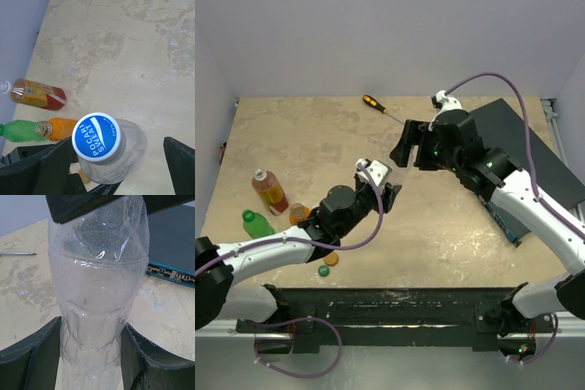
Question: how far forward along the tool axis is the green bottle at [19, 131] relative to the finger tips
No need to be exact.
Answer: Approximately 21 centimetres

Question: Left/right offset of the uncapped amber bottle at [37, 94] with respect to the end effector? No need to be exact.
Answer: Left 21 centimetres

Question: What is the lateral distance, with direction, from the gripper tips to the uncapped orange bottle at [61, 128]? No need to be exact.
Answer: Left 14 centimetres

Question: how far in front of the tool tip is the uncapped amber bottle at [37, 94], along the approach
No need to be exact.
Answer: Approximately 27 centimetres

